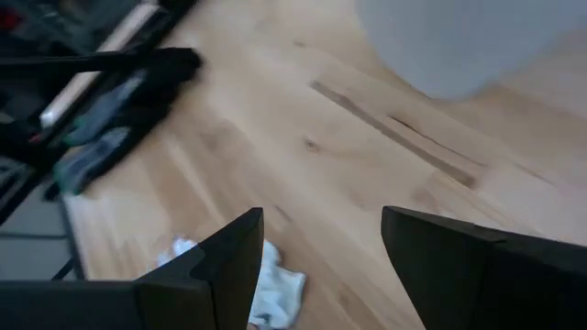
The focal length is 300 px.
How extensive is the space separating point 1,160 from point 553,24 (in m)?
0.802

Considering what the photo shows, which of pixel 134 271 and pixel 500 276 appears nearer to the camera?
pixel 500 276

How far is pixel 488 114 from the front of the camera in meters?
0.241

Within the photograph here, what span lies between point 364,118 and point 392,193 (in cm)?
8.1

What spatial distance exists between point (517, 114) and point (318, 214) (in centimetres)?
18.1

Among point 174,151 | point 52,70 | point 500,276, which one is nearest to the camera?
point 500,276

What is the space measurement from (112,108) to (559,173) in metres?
0.536

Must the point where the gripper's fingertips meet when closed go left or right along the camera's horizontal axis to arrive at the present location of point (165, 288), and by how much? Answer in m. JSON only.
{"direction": "left", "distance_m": 0.031}

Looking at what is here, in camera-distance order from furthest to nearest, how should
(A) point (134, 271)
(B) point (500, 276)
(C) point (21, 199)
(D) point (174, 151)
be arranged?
(C) point (21, 199) → (D) point (174, 151) → (A) point (134, 271) → (B) point (500, 276)

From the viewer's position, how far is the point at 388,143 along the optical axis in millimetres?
270

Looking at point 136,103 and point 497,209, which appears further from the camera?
point 136,103

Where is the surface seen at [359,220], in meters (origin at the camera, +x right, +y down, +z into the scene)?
(0.055, 0.046, 0.255)

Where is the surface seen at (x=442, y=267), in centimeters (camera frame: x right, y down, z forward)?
(3.4, 2.3, 6.8)

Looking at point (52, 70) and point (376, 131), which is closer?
point (376, 131)

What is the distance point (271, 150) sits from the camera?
0.325 meters

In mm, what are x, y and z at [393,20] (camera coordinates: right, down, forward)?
(107, -159, 320)

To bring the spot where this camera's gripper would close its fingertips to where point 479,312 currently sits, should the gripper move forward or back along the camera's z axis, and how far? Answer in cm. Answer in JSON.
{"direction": "back", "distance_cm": 5.4}

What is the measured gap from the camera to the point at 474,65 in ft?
0.857

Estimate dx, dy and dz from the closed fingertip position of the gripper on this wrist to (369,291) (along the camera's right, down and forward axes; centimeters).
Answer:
(4.8, 7.8, 12.2)

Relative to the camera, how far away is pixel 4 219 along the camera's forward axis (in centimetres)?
53.2

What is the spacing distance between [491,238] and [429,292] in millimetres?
22

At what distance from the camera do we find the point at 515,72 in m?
0.244

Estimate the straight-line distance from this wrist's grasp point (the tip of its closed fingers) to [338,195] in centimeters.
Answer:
16.5

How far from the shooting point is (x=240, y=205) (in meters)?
0.315

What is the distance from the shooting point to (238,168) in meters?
0.337

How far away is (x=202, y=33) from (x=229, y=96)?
0.166 metres

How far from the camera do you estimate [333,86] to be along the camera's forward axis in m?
0.321
